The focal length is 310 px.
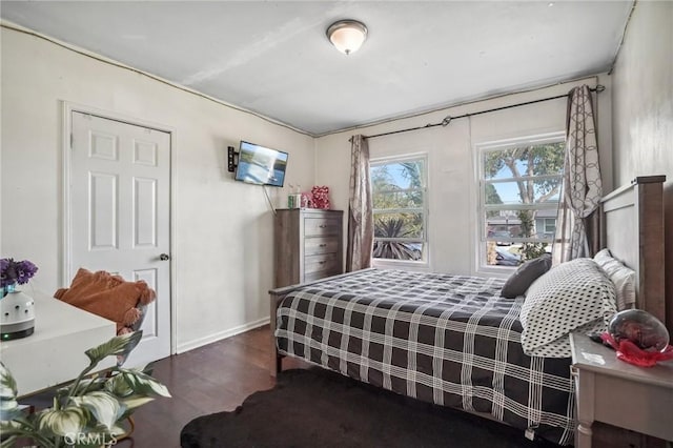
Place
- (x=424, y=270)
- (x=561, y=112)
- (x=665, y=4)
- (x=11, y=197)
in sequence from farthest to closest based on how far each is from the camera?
1. (x=424, y=270)
2. (x=561, y=112)
3. (x=11, y=197)
4. (x=665, y=4)

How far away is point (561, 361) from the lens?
1481 millimetres

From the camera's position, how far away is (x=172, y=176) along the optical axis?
2969 mm

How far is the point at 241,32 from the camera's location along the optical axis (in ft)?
7.21

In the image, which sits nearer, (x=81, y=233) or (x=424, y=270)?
(x=81, y=233)

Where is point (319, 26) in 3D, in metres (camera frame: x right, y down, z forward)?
(-0.12, -1.36, 2.15)

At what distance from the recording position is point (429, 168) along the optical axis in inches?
147

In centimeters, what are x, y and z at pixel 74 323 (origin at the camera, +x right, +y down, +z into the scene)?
(-99, 38, 118)

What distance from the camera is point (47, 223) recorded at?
222 cm

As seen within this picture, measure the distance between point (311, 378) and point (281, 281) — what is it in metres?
1.63

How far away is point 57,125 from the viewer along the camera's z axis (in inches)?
90.0

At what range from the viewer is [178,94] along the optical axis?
3.01 meters

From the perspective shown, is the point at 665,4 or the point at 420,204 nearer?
the point at 665,4

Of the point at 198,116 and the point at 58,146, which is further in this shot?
the point at 198,116

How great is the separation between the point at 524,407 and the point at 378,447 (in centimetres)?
77

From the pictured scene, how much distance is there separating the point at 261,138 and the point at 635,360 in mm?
3725

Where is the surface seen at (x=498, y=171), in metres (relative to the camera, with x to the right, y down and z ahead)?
(1.79, -0.57, 3.43)

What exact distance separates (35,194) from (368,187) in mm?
3225

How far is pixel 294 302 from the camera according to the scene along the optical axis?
246 cm

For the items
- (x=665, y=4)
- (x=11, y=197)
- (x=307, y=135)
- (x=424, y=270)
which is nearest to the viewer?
(x=665, y=4)

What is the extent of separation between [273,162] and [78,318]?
2868 mm

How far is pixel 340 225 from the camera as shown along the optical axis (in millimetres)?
4352

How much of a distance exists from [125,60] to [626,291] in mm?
3659
